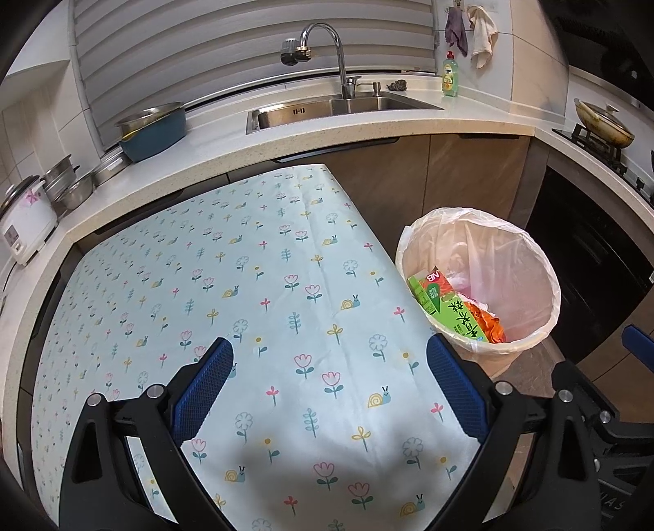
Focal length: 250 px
Operator: Does the spot at pixel (520, 198) appear closer to the camera than the spot at pixel (350, 457) in this picture?
[A] No
[B] Yes
Robot: [A] No
Operator: Does the spot at pixel (155, 238) appear closer to the camera than the spot at pixel (245, 314) in this picture?
[A] Yes
[B] No
Robot: [B] No
Operator: Does the spot at pixel (177, 313) appear closer to the camera than the spot at pixel (303, 199) in this picture?
[A] No
[B] Yes
Robot: [B] Yes
Operator: how far away is the spot at pixel (488, 208) from the camera in this shot
[A] 365 centimetres
[B] 172 centimetres
[C] 81 centimetres
Robot: [C] 81 centimetres
Operator: How far off is the spot at pixel (245, 314) from the spot at pixel (488, 208)?
[A] 94 centimetres
[B] 60 centimetres
Robot: [A] 94 centimetres
